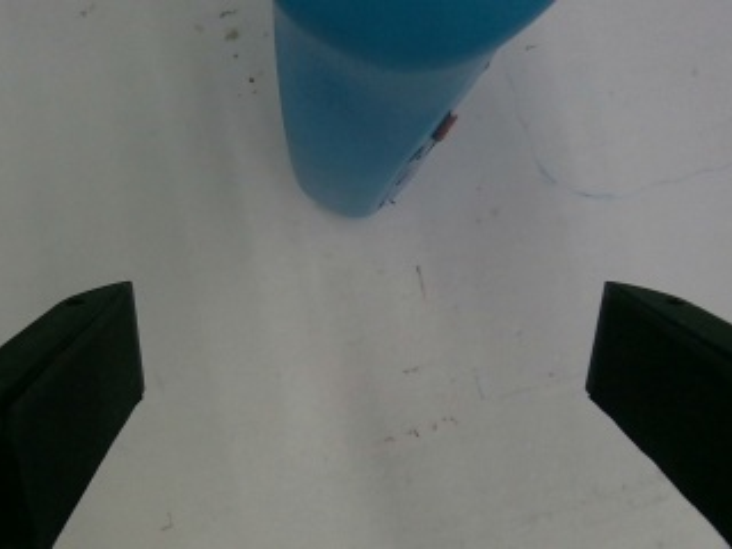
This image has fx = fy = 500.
In this image, the depth of the point at column 444, row 241 is roughly 226 millimeters.
Seen from the camera, the point at column 282, row 406 lies at a depth of 219 millimeters.
The camera is separated from the point at column 655, row 241 by 234 millimeters.
The depth of the point at column 232, row 408 is 218 millimeters.
The 3D distance between the point at column 444, row 241 and the point at column 655, row 241 comes to 94 millimeters.
